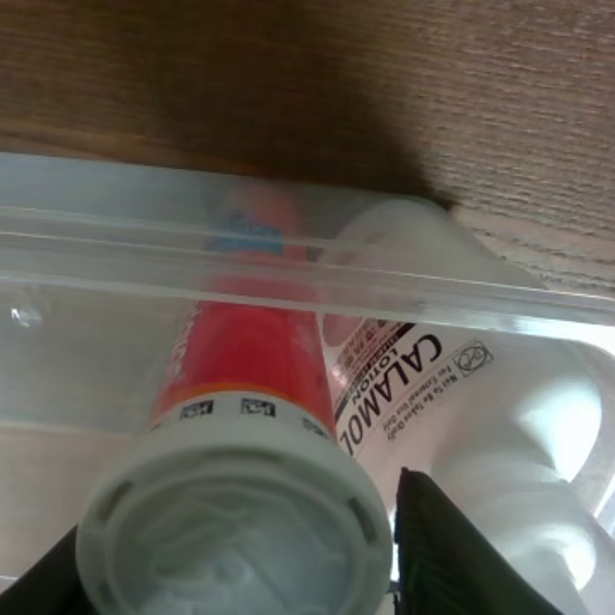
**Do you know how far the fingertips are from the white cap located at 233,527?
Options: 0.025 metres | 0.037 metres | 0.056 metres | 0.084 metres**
0.037 metres

